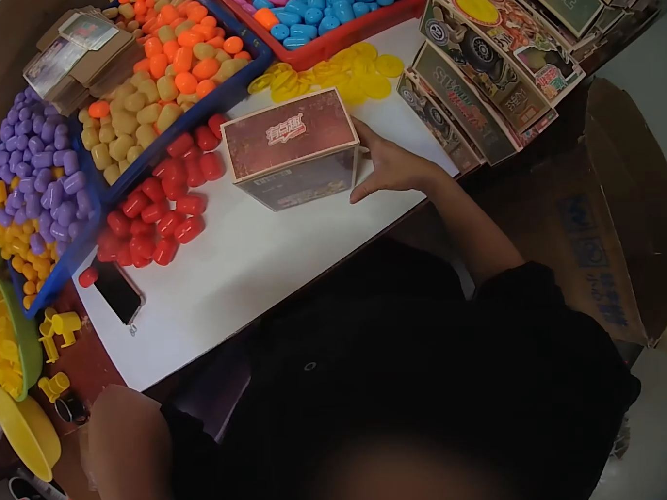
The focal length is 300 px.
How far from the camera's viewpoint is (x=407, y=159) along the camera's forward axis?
0.352 meters

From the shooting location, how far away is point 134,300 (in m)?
0.439

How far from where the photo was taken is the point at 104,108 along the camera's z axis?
377 mm

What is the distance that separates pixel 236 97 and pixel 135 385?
57.8cm

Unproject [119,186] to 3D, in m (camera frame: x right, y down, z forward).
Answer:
(-0.346, -0.103, 0.385)

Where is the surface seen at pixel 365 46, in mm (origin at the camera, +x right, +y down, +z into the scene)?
(64, -360, 440)

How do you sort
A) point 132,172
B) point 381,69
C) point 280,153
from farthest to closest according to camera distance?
point 381,69 → point 132,172 → point 280,153

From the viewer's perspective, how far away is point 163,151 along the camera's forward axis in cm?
40.8

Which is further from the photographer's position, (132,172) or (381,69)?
(381,69)

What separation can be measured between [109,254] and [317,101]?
0.432 meters

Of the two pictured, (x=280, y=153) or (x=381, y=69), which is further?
(x=381, y=69)

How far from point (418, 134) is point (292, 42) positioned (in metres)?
0.254

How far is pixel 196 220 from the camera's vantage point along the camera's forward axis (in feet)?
1.455

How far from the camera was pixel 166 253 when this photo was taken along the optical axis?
0.433 m

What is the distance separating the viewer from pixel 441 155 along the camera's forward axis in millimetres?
433

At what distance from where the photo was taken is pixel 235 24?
0.380 m

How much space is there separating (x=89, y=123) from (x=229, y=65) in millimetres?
303

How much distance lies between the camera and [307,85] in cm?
43.8

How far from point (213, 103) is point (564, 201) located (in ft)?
2.491

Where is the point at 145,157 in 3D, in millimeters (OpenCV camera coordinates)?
(-296, -148, 390)

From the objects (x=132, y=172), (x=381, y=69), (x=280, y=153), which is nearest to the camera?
(x=280, y=153)

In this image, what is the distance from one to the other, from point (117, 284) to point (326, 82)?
0.514m
